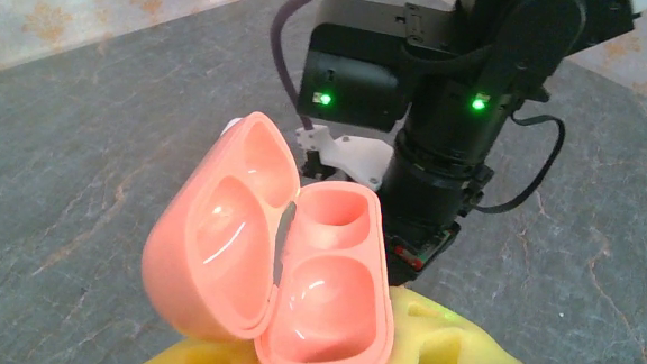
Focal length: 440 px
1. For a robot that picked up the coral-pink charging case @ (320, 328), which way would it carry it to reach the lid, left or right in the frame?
left
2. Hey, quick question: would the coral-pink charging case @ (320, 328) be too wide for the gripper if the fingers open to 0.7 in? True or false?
true
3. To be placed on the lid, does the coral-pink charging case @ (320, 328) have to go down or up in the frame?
up
